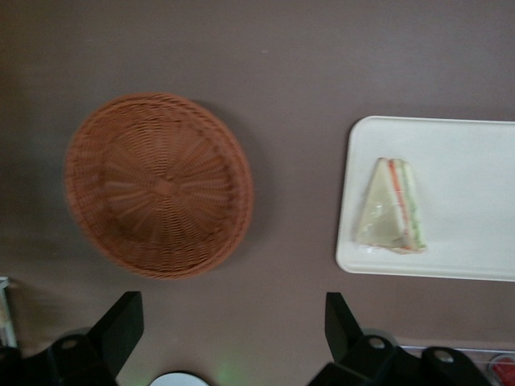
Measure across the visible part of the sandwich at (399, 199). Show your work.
Real size ≈ 13.6 cm
Edge pixels: (388, 249), (408, 165)
Size in the image = √((408 − 388)² + (249 − 165)²) = 86 px
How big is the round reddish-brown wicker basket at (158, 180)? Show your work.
Real size ≈ 28.9 cm
Edge pixels: (66, 185), (252, 185)
Size in the image = 252 − 66 = 186 px
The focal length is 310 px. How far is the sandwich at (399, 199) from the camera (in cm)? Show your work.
Depth = focal length × real size / size in the image = 310 × 13.6 / 86 = 49.0 cm
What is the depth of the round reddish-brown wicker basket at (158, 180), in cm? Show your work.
Depth = focal length × real size / size in the image = 310 × 28.9 / 186 = 48.2 cm
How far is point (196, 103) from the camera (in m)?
0.481
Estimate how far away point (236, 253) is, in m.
0.550
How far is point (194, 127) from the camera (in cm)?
47.9
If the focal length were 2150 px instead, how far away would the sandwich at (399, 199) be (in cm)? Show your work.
Depth = focal length × real size / size in the image = 2150 × 13.6 / 86 = 340.0 cm
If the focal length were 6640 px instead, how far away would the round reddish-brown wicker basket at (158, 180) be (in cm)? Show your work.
Depth = focal length × real size / size in the image = 6640 × 28.9 / 186 = 1031.7 cm
